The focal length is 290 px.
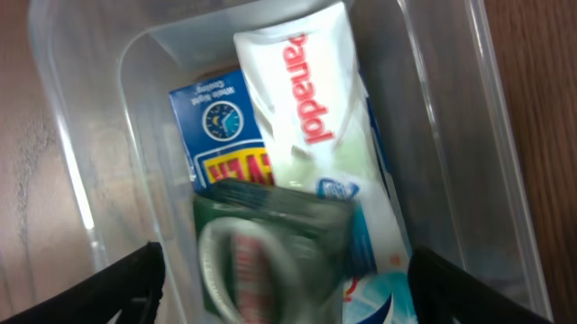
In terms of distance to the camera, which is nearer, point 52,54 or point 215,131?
point 215,131

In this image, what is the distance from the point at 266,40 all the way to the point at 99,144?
12.9 cm

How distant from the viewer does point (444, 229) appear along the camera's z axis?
0.629 ft

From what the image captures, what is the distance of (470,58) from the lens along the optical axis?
0.612ft

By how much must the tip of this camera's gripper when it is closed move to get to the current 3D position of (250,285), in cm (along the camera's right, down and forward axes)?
(-1.4, 1.3, 1.8)

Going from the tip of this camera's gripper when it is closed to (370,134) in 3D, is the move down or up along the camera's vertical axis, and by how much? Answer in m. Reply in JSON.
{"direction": "up", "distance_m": 0.046}

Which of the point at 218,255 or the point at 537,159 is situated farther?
the point at 537,159

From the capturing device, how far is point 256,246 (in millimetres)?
113

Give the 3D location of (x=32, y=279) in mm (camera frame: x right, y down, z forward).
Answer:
(-160, 75, 183)

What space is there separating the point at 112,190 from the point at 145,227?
0.031 meters

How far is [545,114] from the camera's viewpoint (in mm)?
190

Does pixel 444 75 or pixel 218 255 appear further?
pixel 444 75

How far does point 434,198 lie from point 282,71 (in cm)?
13.5

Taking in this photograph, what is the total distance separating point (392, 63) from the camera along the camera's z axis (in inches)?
7.27

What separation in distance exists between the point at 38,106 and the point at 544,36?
1.059 ft

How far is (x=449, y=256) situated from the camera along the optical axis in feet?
0.633

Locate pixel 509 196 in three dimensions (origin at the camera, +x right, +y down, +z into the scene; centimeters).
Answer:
(14.9, 2.4, 19.2)

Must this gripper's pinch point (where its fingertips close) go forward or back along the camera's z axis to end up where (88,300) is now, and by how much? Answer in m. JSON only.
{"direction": "back", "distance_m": 0.035}

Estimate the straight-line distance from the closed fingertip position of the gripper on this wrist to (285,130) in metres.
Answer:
0.055

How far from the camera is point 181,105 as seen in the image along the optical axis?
13.0 cm

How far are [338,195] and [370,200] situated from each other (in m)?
0.014

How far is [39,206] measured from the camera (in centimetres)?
18.1

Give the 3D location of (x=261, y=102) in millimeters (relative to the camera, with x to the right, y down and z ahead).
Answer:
(-10, -25, 123)

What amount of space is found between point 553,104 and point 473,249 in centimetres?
10.8

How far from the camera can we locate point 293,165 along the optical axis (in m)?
0.127
